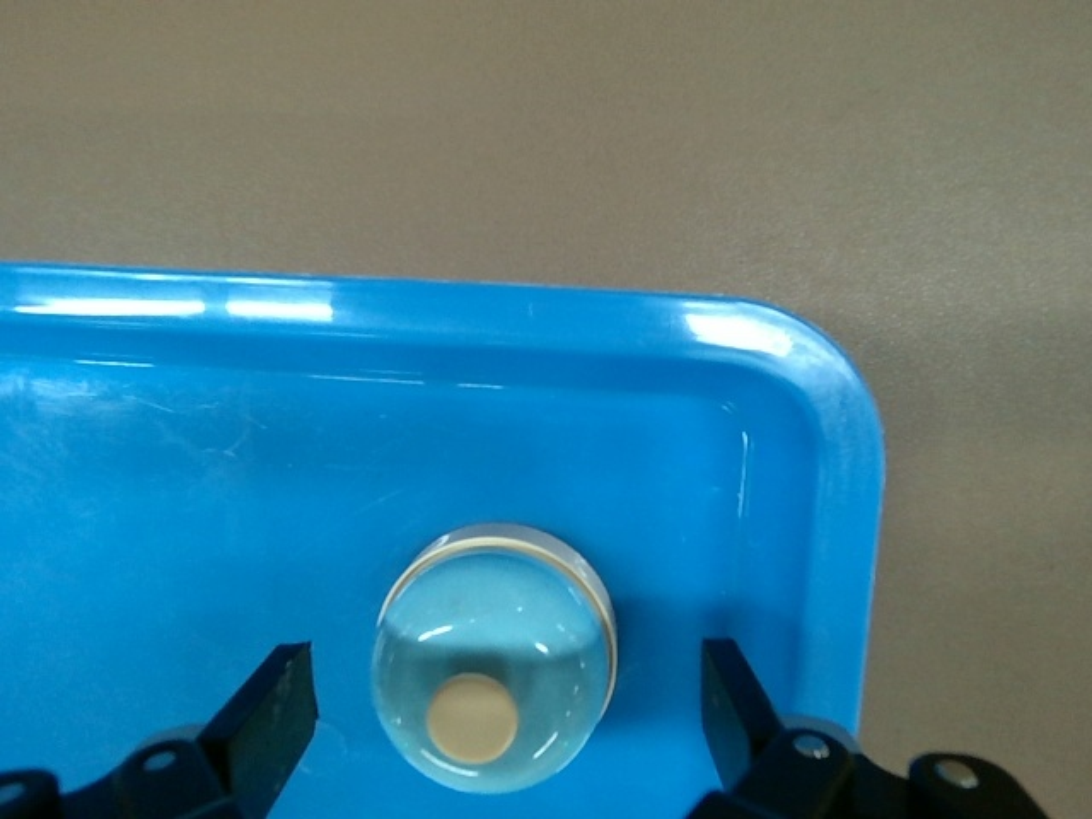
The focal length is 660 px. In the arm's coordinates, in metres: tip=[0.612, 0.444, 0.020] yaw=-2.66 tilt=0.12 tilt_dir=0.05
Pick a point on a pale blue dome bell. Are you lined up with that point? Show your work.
Pale blue dome bell: at (495, 679)
Spot straight below the gripper: (506, 652)
Error right in the image: about 0.001 m
Error up in the image: about 0.003 m
Image right, in the arm's axes = (cos(yaw), sin(yaw)) = (cos(-2.66), sin(-2.66)) = (-0.886, -0.463)
Image up, in the arm's axes = (-sin(yaw), cos(yaw)) = (0.463, -0.886)
Move = error right * image right + error up * image up = 0.001 * (-0.886, -0.463) + 0.003 * (0.463, -0.886) = (0.001, -0.003) m
New position = tip + move = (0.612, 0.444) + (0.001, -0.003) = (0.613, 0.441) m
Distance to move = sqrt(0.001^2 + (-0.003)^2) = 0.003 m
Lined up (within 0.02 m)? 0.003 < 0.02, so yes
